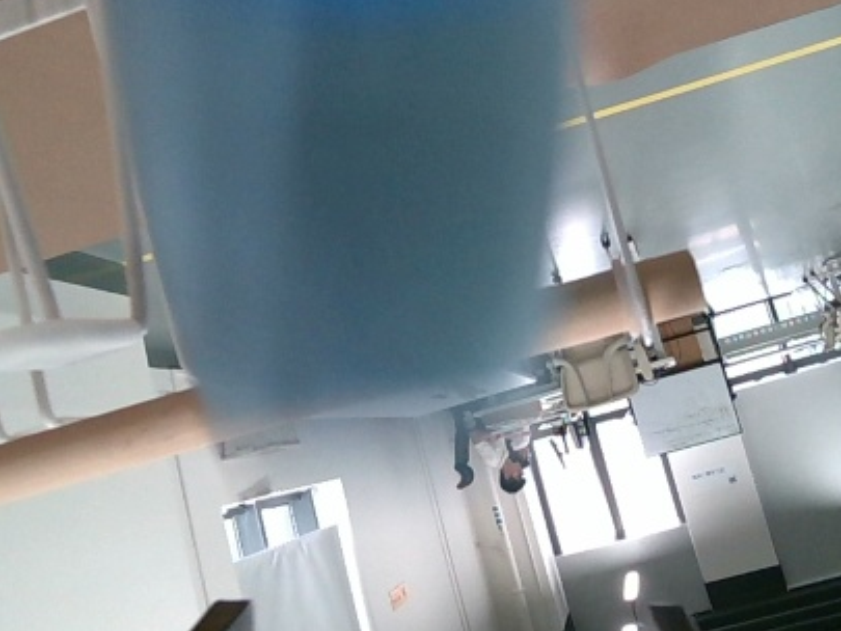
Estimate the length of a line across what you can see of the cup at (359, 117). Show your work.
True size ~ 7.3 cm
Opposite edges: (129, 117), (559, 117)
Size in the image = 559 - 129 = 430 px
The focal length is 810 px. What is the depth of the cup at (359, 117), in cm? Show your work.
Depth = focal length * true size / size in the image = 810 * 7.3 / 430 = 13.8 cm
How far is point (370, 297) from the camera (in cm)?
13.7
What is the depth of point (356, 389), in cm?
14.1
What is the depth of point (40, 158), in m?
0.378
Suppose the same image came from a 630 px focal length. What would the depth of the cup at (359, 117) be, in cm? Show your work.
Depth = focal length * true size / size in the image = 630 * 7.3 / 430 = 10.7 cm
